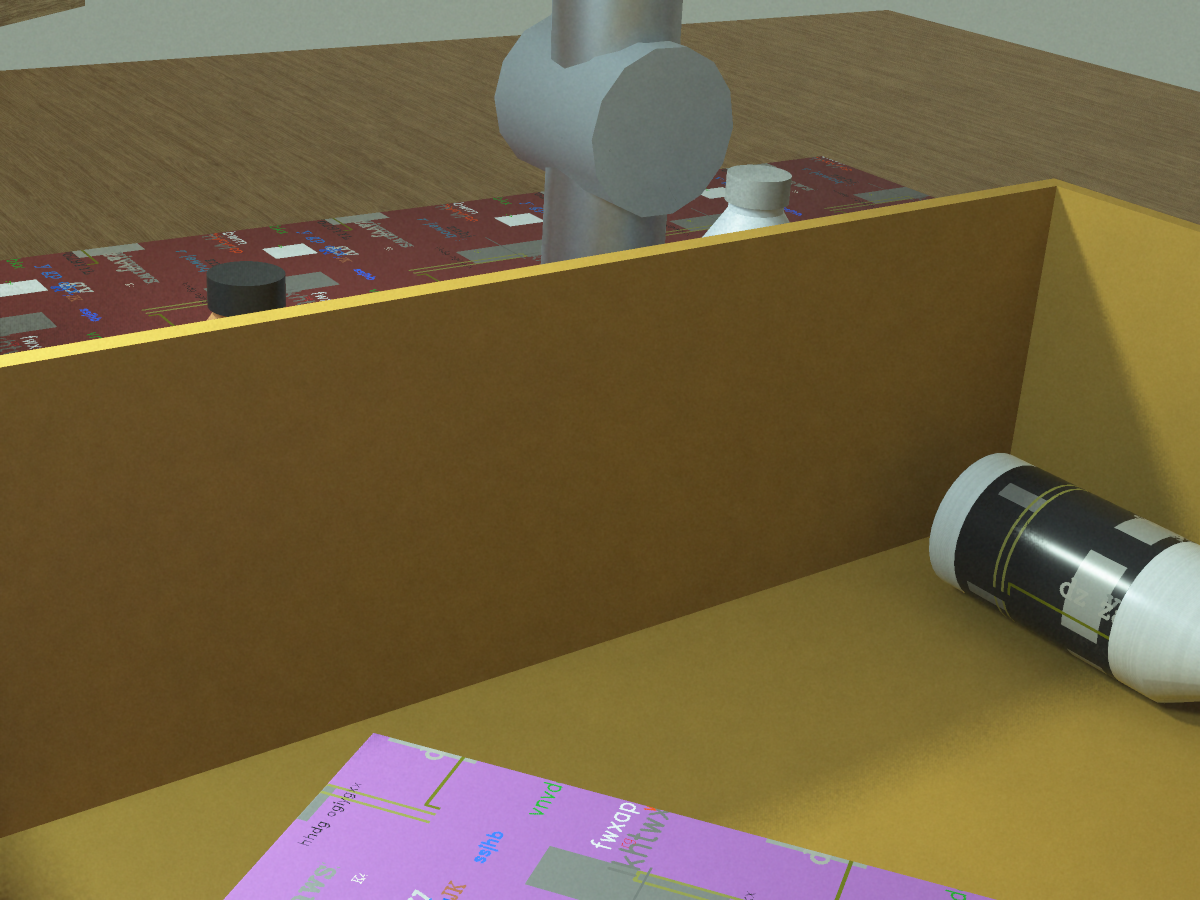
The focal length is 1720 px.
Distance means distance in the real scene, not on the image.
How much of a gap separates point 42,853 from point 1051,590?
0.400m

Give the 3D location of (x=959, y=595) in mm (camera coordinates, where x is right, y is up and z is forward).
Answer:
(161, -65, 774)

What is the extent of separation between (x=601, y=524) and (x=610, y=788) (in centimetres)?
11.5

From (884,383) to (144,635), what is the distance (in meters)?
0.347

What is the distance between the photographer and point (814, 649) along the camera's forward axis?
0.722 m

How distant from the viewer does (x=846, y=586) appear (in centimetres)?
77.5

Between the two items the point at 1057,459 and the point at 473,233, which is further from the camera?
the point at 473,233

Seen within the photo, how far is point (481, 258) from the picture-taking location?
1.182 metres

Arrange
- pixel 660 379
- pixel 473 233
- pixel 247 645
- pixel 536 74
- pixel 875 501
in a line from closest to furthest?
pixel 247 645, pixel 660 379, pixel 875 501, pixel 536 74, pixel 473 233

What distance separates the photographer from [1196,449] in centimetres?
75.3

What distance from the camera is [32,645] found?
0.557 meters

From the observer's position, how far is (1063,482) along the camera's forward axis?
0.739 m

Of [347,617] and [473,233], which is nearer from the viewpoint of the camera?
[347,617]

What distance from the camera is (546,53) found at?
0.867 meters

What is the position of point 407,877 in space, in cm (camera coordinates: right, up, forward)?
(-5.4, -11.9, 48.0)

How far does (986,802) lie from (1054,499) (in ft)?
0.497

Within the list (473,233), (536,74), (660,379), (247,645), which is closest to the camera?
(247,645)

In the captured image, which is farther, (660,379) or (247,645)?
(660,379)

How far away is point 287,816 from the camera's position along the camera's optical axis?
0.597 metres

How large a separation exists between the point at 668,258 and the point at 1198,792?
283 millimetres

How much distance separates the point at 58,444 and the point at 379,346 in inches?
4.52

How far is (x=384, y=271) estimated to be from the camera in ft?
3.756

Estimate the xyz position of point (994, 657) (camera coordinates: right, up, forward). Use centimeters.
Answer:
(16.6, -8.7, 72.5)
